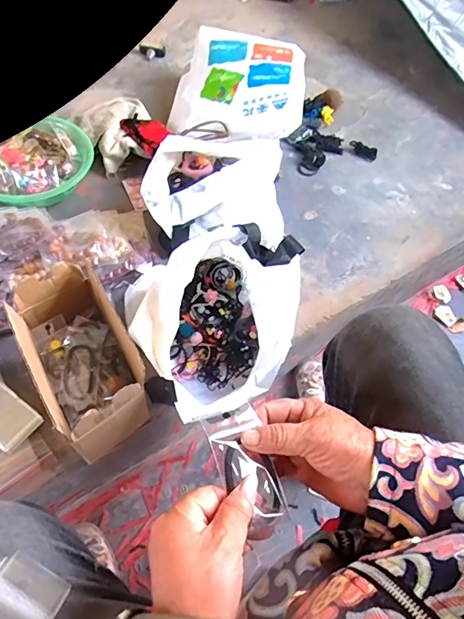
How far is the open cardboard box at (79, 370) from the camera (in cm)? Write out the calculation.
Edge pixels: (32, 277), (116, 447)
Real size ≈ 25.8 cm
Size in the image = sqrt((116 - 32)^2 + (447 - 277)^2) = 190 px
Focal length ≈ 430 px
Depth = focal length * real size / size in the image = 430 * 25.8 / 190 = 58.4 cm
